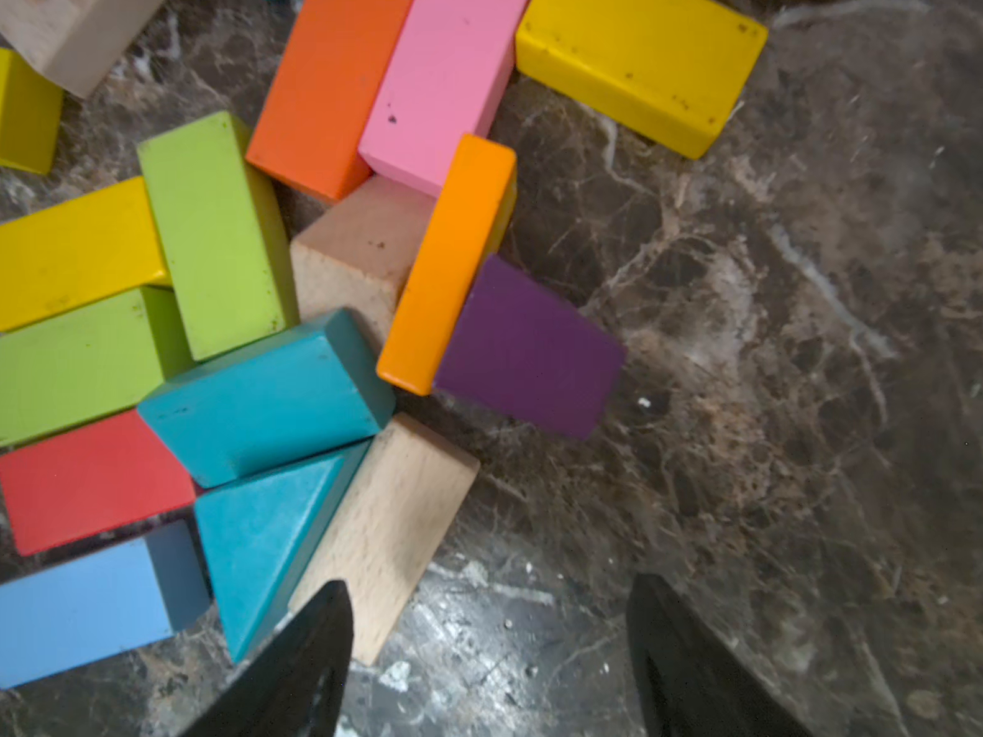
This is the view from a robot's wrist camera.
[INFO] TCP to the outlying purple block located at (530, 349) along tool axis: 0.027 m
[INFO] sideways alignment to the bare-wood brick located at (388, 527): Left by 0.030 m
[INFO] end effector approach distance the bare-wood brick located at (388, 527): 0.022 m
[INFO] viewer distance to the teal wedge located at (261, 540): 0.106 m
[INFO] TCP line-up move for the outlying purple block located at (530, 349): Right by 0.008 m; up by 0.046 m
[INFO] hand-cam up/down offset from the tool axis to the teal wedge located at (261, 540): Up by 0.003 m
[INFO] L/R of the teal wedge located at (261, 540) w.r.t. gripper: Left
